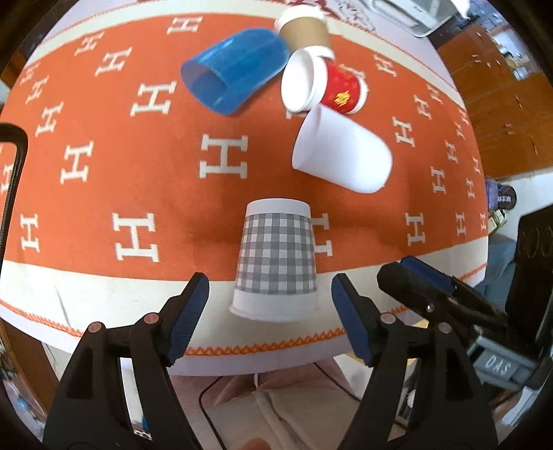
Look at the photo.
<question>Tell me the width of the grey checked paper cup located at (276, 262) in the real world. Report lengths in centimeters.</question>
<answer>6.0 cm.</answer>
<question>How long would a straight line from the red cup located at (325, 86) to the white cup located at (341, 152) be? Report lengths in centimeters.</question>
<answer>6.9 cm.</answer>
<question>Ranking the grey checked paper cup located at (276, 262) and the white cup located at (341, 152) by distance from the camera, which comes out farther?</question>
<answer>The white cup.</answer>
<question>The length of the grey checked paper cup located at (276, 262) is what? Report lengths in centimeters.</question>
<answer>9.0 cm.</answer>
<question>how far away is the blue cup located at (235, 69) from the camera in this shot
Report lengths in centimeters.</question>
<answer>15.3 cm.</answer>
<question>Between the orange cloth located at (138, 172) and the grey checked paper cup located at (276, 262), what's the distance? Report lengths in centimeters.</question>
<answer>16.0 cm.</answer>
